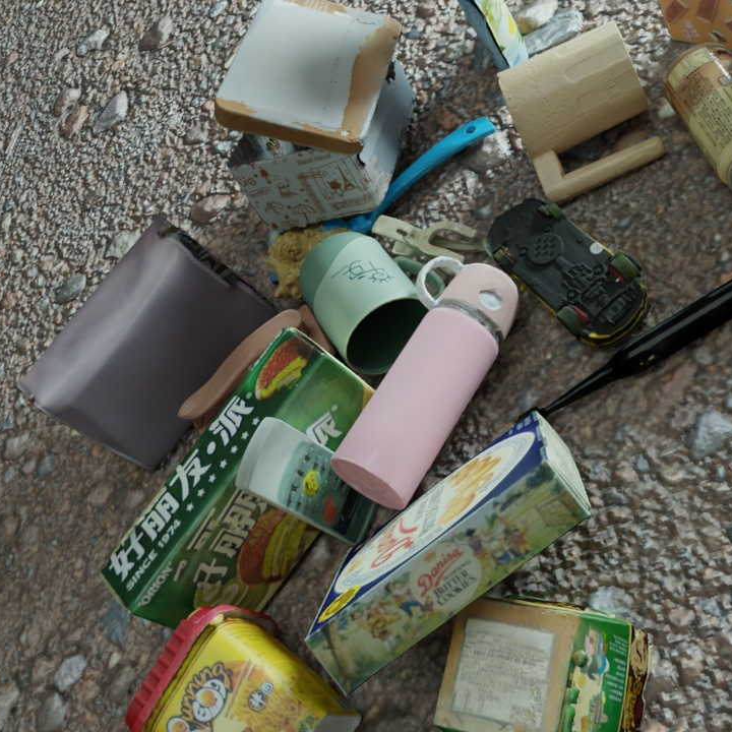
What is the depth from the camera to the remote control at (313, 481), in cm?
69.7
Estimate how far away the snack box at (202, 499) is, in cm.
73.3
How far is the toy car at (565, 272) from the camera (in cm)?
73.3
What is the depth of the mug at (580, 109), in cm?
77.6
